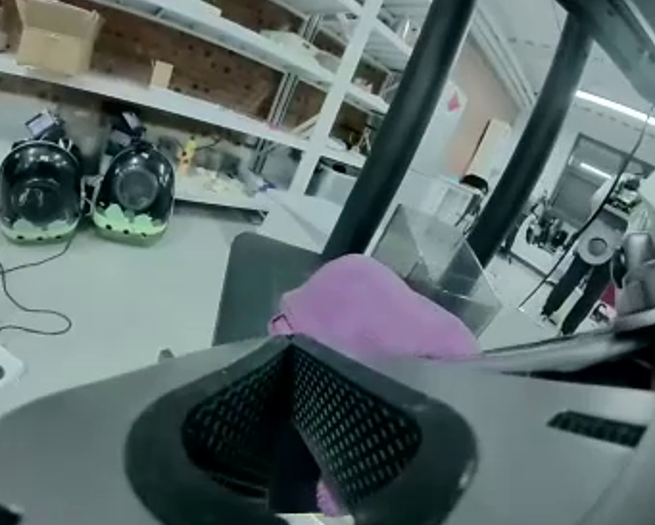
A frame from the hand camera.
The point at 206,272 is at a depth of 1.21m.
The point at 187,118 is at a depth of 1.64m.
The camera's distance to the point at 212,300 comes out to 1.09m.
From the camera's viewpoint, the closer of the point at 533,272 and the point at 506,287 is the point at 506,287.
The point at 273,300 appears at a camera distance of 0.24m.
The estimated depth of the point at 475,99 from the camera is 3.59m.
As the crow flies, the point at 187,118 to the point at 475,99 is 3.92m.
The real-world distance between the point at 212,300 and the point at 273,300 is approximately 0.95m.
